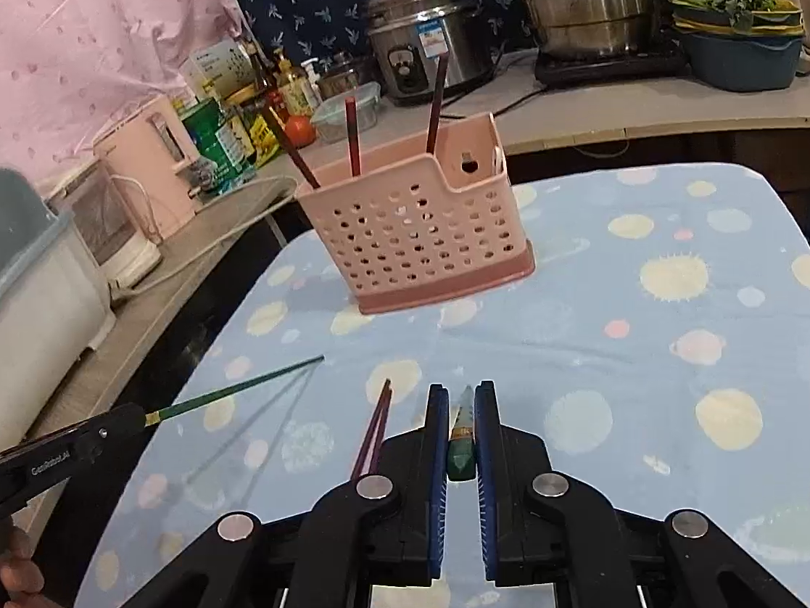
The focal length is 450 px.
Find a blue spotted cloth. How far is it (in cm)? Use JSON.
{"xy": [684, 358], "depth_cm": 29.1}
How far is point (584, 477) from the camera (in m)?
0.25
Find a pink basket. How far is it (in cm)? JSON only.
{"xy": [414, 231], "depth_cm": 39.0}
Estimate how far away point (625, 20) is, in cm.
63.0
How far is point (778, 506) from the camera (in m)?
0.19
